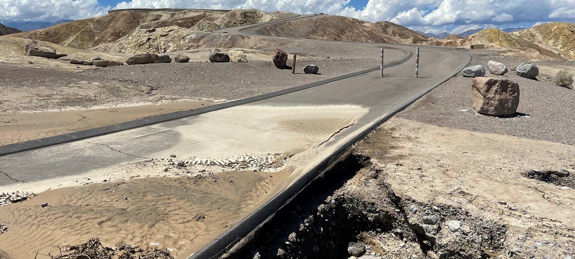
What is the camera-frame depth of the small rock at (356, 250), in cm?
471.5
